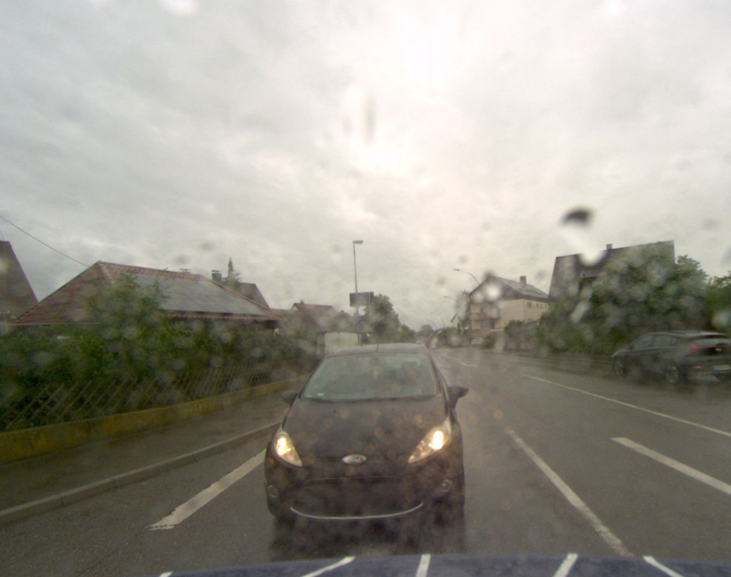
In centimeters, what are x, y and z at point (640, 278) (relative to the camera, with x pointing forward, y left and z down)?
(1904, -1314, -50)

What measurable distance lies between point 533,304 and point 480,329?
31.4 feet

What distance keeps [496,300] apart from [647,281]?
48.9 meters

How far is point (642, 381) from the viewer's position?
11.8m

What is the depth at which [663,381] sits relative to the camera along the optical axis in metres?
10.9

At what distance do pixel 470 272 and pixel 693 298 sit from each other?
34.0 m

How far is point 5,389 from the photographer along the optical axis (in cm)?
654

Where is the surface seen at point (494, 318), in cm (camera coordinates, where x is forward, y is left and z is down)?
(6769, -2127, 487)

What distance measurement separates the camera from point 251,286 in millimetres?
57492

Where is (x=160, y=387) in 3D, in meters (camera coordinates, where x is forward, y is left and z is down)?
(8.23, 3.57, 1.82)

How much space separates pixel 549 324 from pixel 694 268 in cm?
1164

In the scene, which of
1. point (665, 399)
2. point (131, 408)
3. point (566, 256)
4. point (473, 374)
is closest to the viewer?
point (131, 408)

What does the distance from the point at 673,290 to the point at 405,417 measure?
64.3 ft

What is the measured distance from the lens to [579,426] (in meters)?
6.83

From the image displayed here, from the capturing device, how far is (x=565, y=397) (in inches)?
391

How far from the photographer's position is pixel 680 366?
10105mm

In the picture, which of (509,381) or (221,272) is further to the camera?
(221,272)

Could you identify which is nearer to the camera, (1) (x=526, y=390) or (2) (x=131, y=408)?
(2) (x=131, y=408)

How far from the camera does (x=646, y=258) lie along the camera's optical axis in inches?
754

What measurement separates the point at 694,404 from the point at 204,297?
60.9 feet

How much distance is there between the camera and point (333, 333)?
3772 cm

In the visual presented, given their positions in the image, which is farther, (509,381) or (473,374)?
(473,374)

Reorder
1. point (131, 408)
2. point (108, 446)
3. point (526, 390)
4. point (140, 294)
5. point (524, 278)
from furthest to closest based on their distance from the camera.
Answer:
point (524, 278) → point (140, 294) → point (526, 390) → point (131, 408) → point (108, 446)
